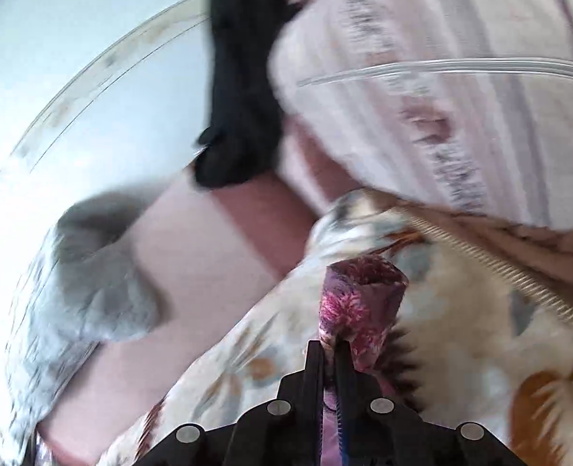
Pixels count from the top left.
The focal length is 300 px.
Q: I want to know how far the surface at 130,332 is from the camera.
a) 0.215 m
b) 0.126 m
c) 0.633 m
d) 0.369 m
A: d)
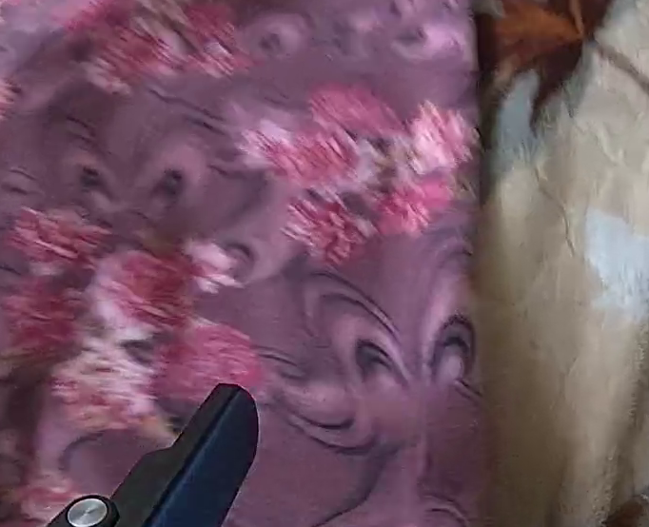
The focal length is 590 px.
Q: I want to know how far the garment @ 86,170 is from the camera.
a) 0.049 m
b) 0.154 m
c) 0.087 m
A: b)
